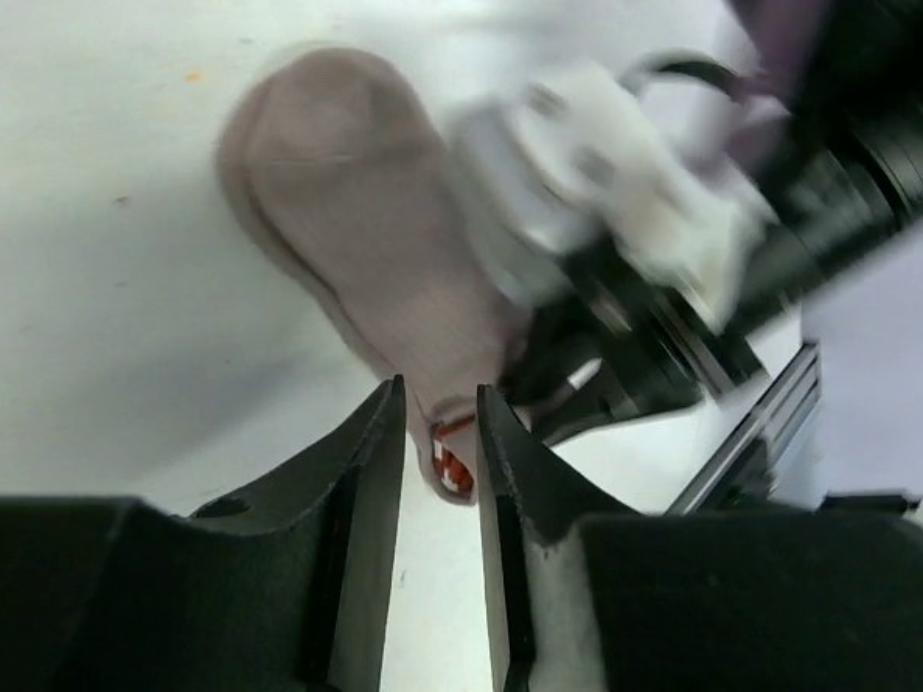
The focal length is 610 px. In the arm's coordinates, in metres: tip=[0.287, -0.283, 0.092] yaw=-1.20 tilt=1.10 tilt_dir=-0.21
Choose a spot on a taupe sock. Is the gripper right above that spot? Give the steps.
Taupe sock: pixel (330, 154)
Spot straight below the gripper: (271, 367)
Offset right in the picture ≈ 0.021 m
Offset up in the picture ≈ 0.074 m
Picture right, in the arm's axes = (cos(yaw), sin(yaw)) = (cos(-1.20), sin(-1.20)) = (0.362, -0.932)
Picture up, in the arm's axes = (-sin(yaw), cos(yaw)) = (0.932, 0.362)
Move = offset right · picture right + offset up · picture up = 0.021 · (0.362, -0.932) + 0.074 · (0.932, 0.362) = (0.077, 0.007) m
Goal = tip + move = (0.287, -0.283) + (0.077, 0.007) = (0.364, -0.276) m
Distance to move = √(0.077² + 0.007²) = 0.077 m
Lined up (within 0.02 m)? 0.077 ≥ 0.02, so no
